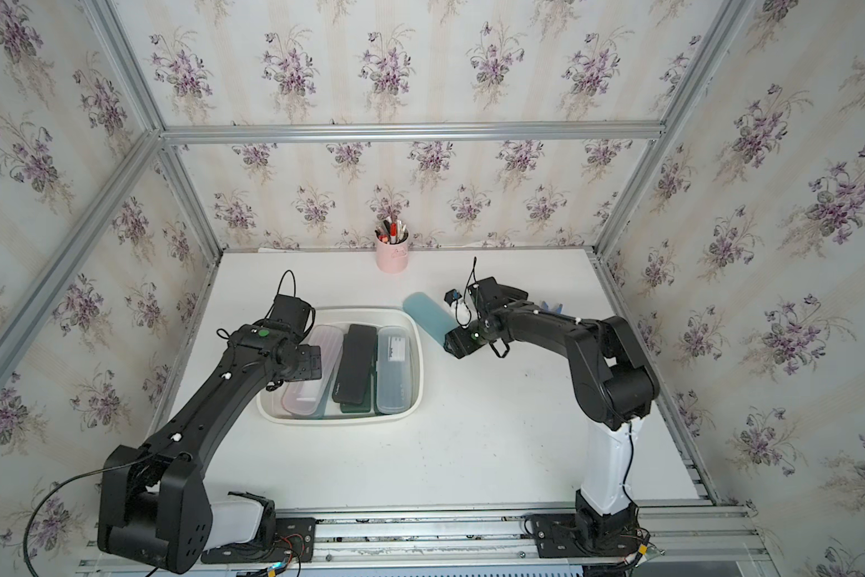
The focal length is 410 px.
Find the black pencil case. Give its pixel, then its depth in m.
(357, 352), 0.955 m
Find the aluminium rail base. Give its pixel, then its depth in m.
(362, 554), 0.734 m
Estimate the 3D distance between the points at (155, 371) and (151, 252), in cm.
28.3
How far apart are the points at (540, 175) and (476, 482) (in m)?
0.780
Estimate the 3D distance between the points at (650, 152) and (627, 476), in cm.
79.4
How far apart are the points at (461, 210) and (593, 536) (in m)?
0.825
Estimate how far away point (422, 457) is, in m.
0.845
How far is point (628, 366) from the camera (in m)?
0.556
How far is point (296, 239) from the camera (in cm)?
124.1
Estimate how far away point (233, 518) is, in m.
0.569
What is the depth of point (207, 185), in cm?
107.6
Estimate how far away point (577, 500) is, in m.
0.692
